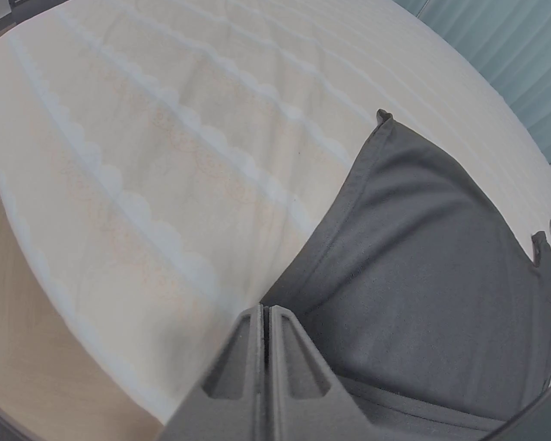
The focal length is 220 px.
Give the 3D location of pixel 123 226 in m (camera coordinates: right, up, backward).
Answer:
(-0.095, -0.005, -0.124)

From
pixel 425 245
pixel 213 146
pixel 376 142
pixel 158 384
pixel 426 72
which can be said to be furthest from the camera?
pixel 426 72

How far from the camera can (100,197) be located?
123mm

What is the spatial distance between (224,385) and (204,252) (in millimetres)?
88

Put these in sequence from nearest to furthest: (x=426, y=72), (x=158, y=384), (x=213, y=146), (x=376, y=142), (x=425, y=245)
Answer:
(x=158, y=384) → (x=213, y=146) → (x=425, y=245) → (x=376, y=142) → (x=426, y=72)

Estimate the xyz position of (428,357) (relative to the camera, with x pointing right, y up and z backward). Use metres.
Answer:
(0.124, -0.113, -0.148)

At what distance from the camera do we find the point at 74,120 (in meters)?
0.130

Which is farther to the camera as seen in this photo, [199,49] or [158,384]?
[199,49]

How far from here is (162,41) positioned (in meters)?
0.182

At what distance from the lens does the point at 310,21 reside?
288mm

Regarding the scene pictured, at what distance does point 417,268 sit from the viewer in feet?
0.559

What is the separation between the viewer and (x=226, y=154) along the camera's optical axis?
0.523 feet

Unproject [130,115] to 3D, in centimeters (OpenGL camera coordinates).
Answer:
(-11.5, 8.2, -14.6)

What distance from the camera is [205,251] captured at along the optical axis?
13.5 centimetres

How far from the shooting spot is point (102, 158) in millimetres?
130

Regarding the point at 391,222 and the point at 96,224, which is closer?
the point at 96,224

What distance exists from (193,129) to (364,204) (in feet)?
0.487

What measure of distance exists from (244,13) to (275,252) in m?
0.339

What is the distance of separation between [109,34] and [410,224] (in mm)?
379

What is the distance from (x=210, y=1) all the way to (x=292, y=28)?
137 mm

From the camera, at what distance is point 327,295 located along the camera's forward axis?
5.54 inches

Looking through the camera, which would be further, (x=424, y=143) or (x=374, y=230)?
(x=424, y=143)

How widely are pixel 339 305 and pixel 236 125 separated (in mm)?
154
